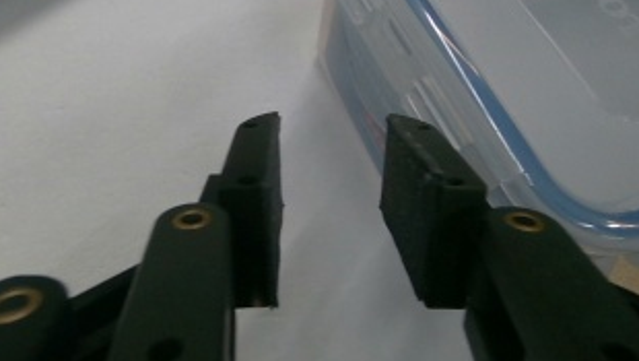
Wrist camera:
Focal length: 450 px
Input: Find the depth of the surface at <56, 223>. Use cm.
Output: 13.7 cm
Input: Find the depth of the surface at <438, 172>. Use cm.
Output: 8.2 cm
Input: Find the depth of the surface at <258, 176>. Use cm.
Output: 8.5 cm
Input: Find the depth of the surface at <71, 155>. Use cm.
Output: 14.8 cm
